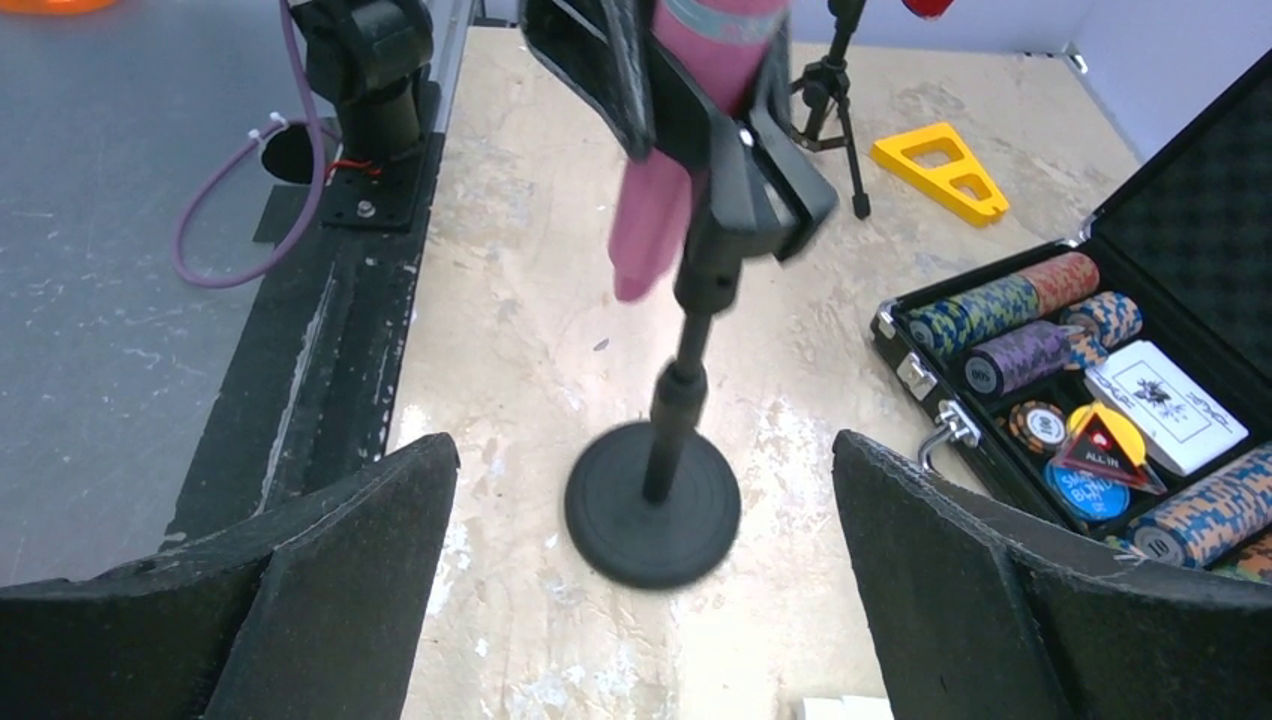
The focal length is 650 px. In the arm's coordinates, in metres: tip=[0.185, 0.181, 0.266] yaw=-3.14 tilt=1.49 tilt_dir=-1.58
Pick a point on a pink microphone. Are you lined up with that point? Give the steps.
Pink microphone: at (717, 33)
Spot straight below the gripper: (603, 713)
Offset right in the image ≈ 0.017 m
Offset up in the image ≈ 0.113 m
Image right, in the arm's axes = (cos(yaw), sin(yaw)) = (cos(-3.14), sin(-3.14)) = (-1.000, -0.002)
Image up, in the arm's axes = (-sin(yaw), cos(yaw)) = (0.002, -1.000)
Move = offset right × image right + offset up × image up = 0.017 × (-1.000, -0.002) + 0.113 × (0.002, -1.000) = (-0.017, -0.113) m
New position = tip + move = (0.185, 0.181) + (-0.017, -0.113) = (0.168, 0.068) m
Length of the move = √((-0.017)² + (-0.113)²) = 0.114 m
Lined up (within 0.02 m)? 0.114 ≥ 0.02, so no
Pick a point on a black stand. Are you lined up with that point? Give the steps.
Black stand: at (651, 491)
Spot straight below the gripper: (603, 713)
Offset right in the image ≈ 0.023 m
Offset up in the image ≈ 0.115 m
Image right, in the arm's axes = (cos(yaw), sin(yaw)) = (cos(-3.14), sin(-3.14)) = (-1.000, -0.002)
Image up, in the arm's axes = (-sin(yaw), cos(yaw)) = (0.002, -1.000)
Move = offset right × image right + offset up × image up = 0.023 × (-1.000, -0.002) + 0.115 × (0.002, -1.000) = (-0.023, -0.115) m
New position = tip + move = (0.185, 0.181) + (-0.023, -0.115) = (0.162, 0.066) m
Length of the move = √((-0.023)² + (-0.115)²) = 0.117 m
Lined up (within 0.02 m)? 0.117 ≥ 0.02, so no
